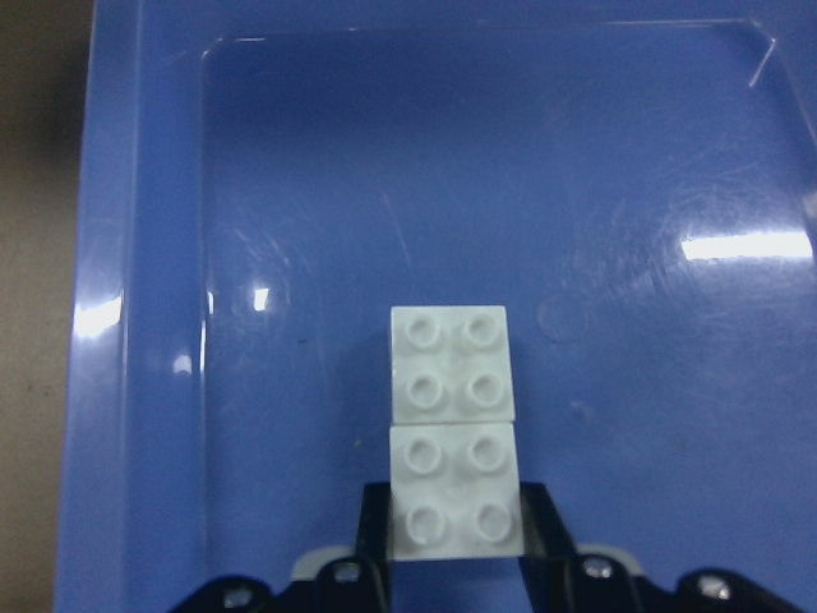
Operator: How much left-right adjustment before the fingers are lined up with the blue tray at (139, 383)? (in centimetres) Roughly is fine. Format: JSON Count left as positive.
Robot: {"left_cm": 8}
